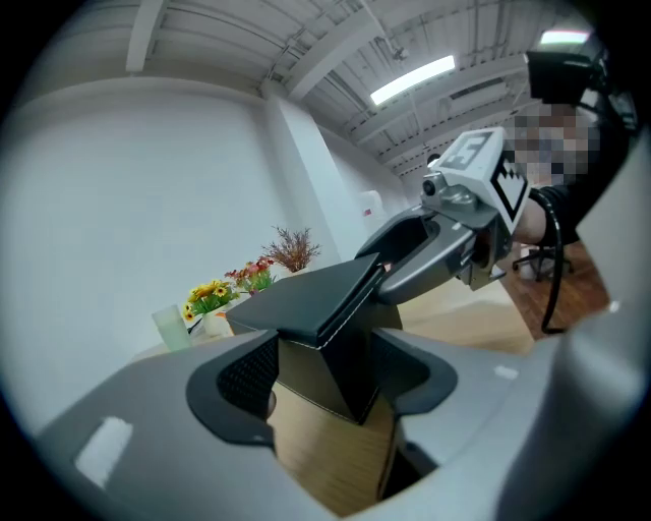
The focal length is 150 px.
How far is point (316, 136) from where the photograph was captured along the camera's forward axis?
59.38 inches

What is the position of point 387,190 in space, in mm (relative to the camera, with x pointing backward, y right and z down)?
(-3582, 1550, -1722)

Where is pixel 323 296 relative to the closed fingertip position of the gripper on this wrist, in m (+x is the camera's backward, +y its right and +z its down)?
(-0.006, -0.010, -0.024)

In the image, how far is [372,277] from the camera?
12.4 cm

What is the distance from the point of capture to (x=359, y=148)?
3110 millimetres

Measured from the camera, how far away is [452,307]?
0.645ft

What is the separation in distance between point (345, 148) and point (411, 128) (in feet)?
7.20

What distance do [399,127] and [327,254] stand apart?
387.4 cm

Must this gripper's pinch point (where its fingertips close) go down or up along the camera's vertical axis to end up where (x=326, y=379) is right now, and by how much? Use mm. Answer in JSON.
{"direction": "down", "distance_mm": 24}

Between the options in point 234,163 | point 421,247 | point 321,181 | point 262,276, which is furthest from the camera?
point 321,181

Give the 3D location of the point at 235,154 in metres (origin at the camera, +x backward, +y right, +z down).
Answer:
(-1.037, -0.766, -0.880)

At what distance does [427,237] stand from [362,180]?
9.668 ft

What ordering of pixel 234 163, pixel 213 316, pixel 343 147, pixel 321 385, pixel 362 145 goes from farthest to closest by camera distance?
pixel 362 145
pixel 343 147
pixel 234 163
pixel 213 316
pixel 321 385

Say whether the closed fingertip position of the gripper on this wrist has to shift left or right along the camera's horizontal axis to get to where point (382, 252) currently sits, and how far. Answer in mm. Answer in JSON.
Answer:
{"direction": "right", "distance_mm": 65}

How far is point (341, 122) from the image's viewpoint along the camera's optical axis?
8.238 ft

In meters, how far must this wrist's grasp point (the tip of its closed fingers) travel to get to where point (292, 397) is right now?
0.11

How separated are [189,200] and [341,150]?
2.55 meters

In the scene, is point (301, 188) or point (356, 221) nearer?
point (301, 188)

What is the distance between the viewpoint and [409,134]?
3.17 m

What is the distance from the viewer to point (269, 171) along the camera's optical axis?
1.26 meters

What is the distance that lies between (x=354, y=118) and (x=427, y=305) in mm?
3667

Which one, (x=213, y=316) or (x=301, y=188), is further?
(x=301, y=188)

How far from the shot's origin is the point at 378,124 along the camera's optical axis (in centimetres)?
247.2

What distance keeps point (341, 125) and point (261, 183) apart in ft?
8.81

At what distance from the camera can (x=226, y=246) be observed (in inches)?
35.76

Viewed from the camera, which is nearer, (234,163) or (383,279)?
(383,279)

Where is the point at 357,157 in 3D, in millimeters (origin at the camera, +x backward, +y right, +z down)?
(-2846, 655, -2120)
